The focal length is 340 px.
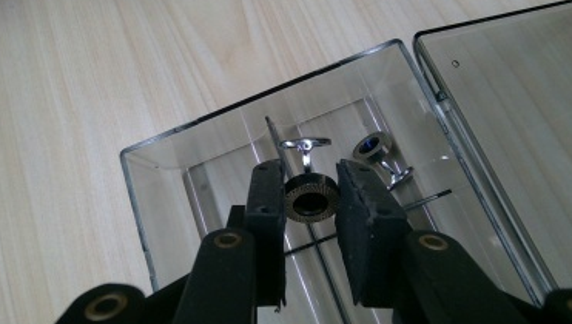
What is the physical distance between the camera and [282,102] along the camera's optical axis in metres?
0.148

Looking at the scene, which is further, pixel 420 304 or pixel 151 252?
pixel 151 252

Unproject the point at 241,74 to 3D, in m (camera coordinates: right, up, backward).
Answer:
(-0.025, 0.049, -0.188)

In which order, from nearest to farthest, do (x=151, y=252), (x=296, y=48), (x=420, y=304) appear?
(x=420, y=304), (x=151, y=252), (x=296, y=48)

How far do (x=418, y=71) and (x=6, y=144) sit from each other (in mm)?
228

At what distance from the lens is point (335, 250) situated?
6.32 inches

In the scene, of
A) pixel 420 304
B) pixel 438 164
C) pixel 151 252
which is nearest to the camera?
pixel 420 304

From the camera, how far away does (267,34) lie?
19.1cm

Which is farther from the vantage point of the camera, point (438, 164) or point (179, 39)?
point (179, 39)

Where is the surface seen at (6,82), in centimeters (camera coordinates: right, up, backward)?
(-17.5, 5.0, -20.4)

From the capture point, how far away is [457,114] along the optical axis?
0.413ft

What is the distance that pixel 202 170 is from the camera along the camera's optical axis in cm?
17.8

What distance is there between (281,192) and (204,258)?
28 mm

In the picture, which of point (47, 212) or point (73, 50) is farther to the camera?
point (73, 50)

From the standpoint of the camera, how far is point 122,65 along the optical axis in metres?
0.197

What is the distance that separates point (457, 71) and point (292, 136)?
3.60 inches

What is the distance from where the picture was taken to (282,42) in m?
0.189

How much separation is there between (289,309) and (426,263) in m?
0.111

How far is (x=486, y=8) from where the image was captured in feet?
0.589

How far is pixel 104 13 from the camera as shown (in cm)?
20.7

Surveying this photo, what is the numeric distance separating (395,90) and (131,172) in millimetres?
132

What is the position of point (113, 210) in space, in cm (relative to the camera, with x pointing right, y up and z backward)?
(-9.4, -2.6, -17.9)

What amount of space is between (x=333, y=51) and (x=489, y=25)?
82 millimetres
